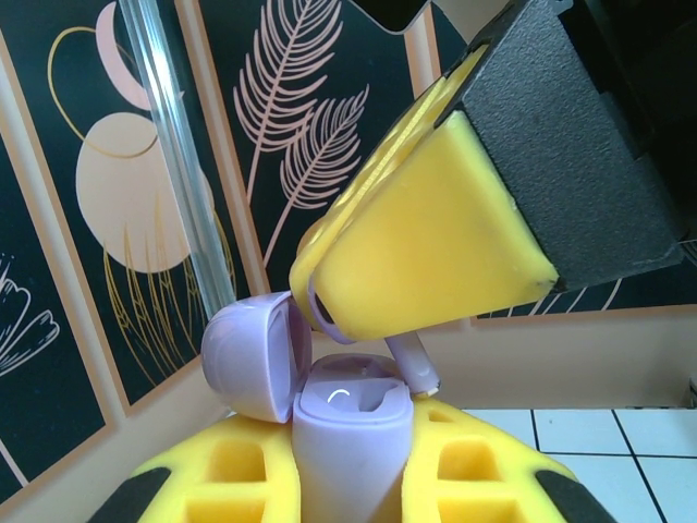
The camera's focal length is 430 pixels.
The z-distance from the camera to the lilac charging case @ (x=351, y=436) is 2.5 inches.
The z-distance from the camera to the lilac earbud @ (x=416, y=365) is 3.2 inches.
The z-distance from the camera to the point at (x=691, y=309) is 22.8 inches.
The z-distance from the camera to the point at (x=40, y=264) is 20.3 inches.
The z-distance from the camera to the point at (x=687, y=405) is 24.0 inches.
The z-distance from the camera to the point at (x=94, y=366) is 22.2 inches.
Of the point at (x=17, y=502) and the point at (x=484, y=69), the camera is closer to the point at (x=484, y=69).
